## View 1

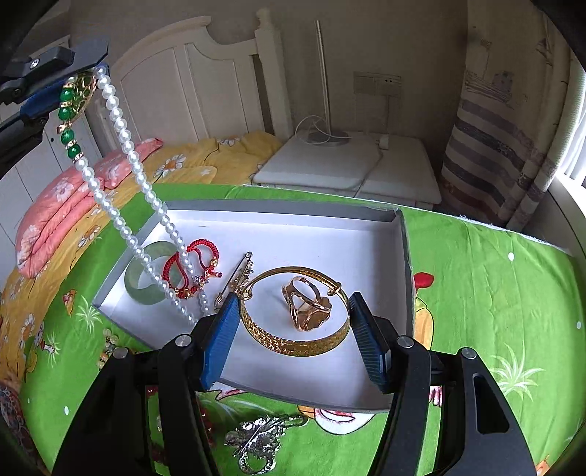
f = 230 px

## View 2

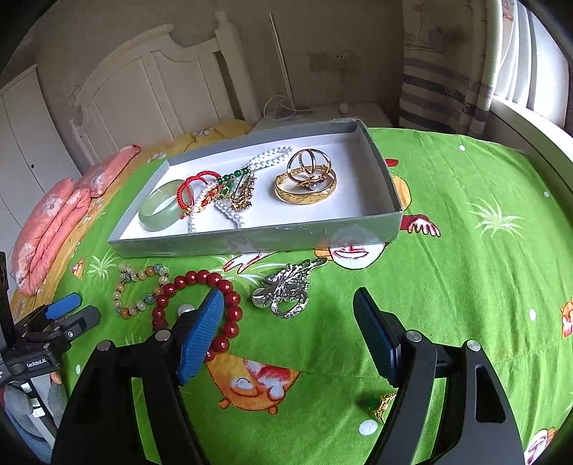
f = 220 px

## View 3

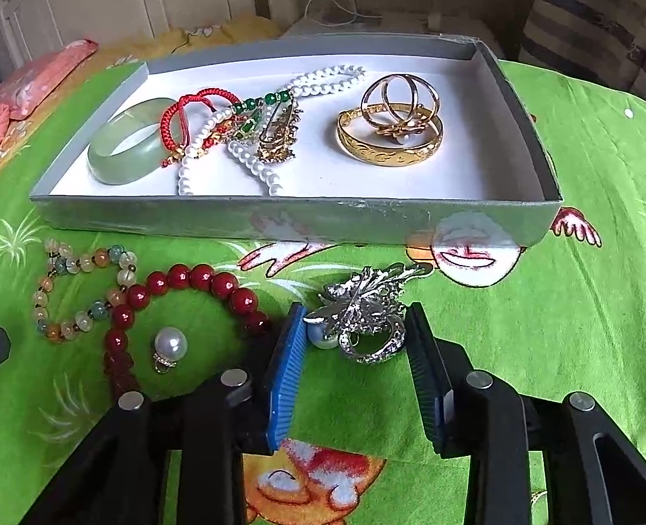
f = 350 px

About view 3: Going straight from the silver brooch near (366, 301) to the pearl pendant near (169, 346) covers 7.8 centimetres.
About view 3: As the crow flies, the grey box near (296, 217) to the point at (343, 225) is 1.9 centimetres.
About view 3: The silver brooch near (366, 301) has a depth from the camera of 12.7 centimetres.
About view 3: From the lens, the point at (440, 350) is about 8.9 centimetres away.
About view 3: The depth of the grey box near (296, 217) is 13.8 centimetres.
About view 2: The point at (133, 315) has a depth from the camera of 15.3 centimetres.
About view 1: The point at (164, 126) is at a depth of 100.5 centimetres.
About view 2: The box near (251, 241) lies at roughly 16.2 centimetres from the camera.
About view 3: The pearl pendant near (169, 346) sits 12.4 centimetres from the camera.
